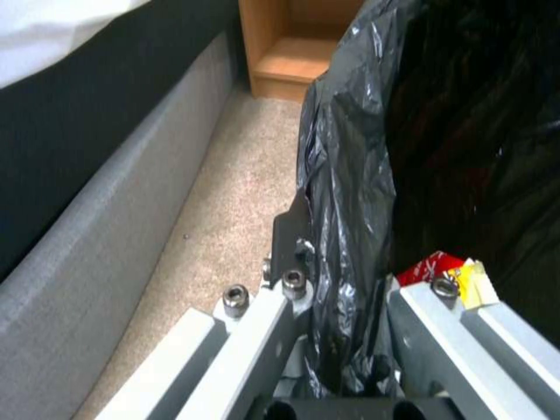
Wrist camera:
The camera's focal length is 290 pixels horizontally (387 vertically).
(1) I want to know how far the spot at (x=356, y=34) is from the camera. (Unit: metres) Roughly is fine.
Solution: 0.12 m
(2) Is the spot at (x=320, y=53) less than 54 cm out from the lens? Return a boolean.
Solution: False
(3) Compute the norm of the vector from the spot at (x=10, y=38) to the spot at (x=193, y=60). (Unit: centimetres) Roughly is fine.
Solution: 33 cm
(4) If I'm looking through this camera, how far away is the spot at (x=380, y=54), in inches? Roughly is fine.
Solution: 5 in
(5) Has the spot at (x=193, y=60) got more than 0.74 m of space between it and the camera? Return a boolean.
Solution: False
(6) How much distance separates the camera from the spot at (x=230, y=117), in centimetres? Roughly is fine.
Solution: 80 cm
